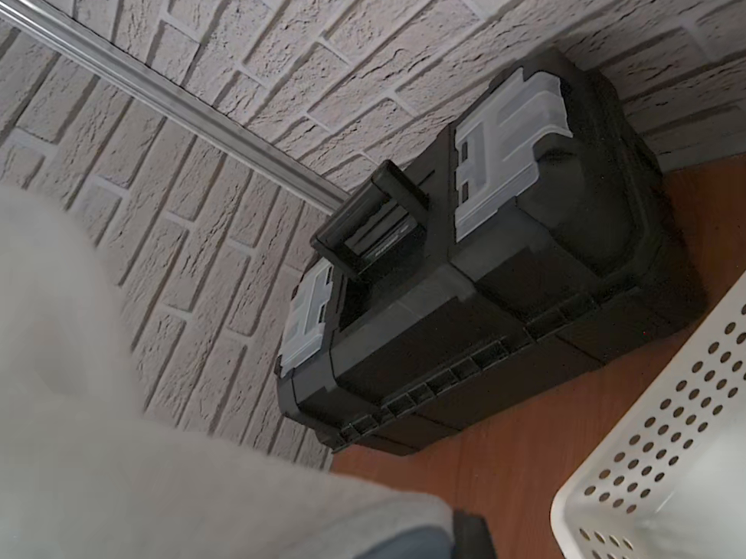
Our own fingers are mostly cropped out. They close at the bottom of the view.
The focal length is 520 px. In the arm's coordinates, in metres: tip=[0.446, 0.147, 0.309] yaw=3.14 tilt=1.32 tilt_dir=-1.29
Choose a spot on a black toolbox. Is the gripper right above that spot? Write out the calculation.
Black toolbox: at (502, 267)
Where the gripper would land: (452, 551)
Offset right in the image ≈ -0.100 m, after correcting for the viewing angle (in raw pixels, the point is right of the landing spot)
Offset up in the image ≈ 0.209 m
Image right, in the arm's axes = (cos(yaw), sin(yaw)) = (cos(3.14), sin(3.14)) = (-1.000, 0.002)
Image up, in the arm's axes = (-sin(yaw), cos(yaw)) = (-0.002, -1.000)
Move = offset right × image right + offset up × image up = -0.100 × (-1.000, 0.002) + 0.209 × (-0.002, -1.000) = (0.100, -0.209) m
Target = tip + move = (0.446, 0.147) + (0.100, -0.209) = (0.546, -0.062) m
Length of the move = √(0.100² + (-0.209)²) = 0.232 m
Lined up (within 0.02 m)? 0.232 ≥ 0.02, so no
